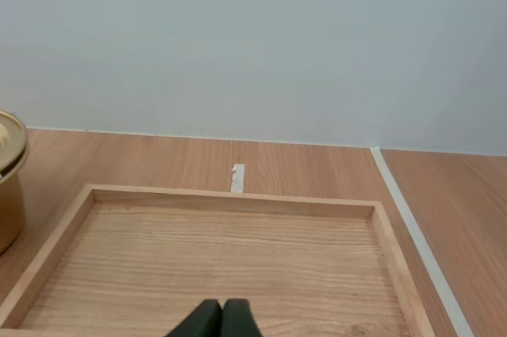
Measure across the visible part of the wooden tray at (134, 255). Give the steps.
Real size ≈ 25.9 cm
Opposite edges: (22, 274), (416, 292)
Apparent size = √((416 - 22)² + (292 - 274)²) = 394 px
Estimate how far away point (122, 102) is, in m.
0.46
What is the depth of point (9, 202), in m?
0.29
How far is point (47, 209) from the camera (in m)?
0.35
